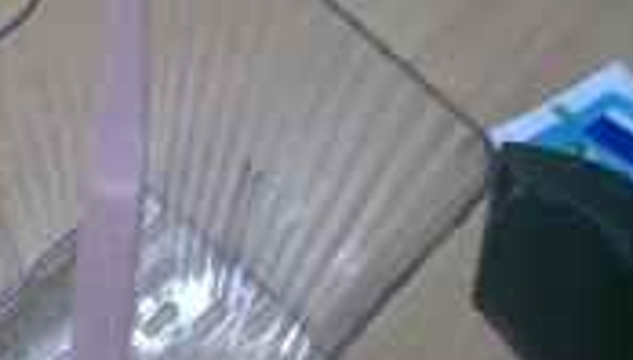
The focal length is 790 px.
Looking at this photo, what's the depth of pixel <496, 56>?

292 mm

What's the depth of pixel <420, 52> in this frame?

287 mm

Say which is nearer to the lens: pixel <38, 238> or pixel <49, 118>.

pixel <49, 118>

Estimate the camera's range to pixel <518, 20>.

301 mm

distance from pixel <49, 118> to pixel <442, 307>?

128 mm

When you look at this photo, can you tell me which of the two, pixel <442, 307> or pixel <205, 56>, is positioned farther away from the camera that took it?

pixel <442, 307>

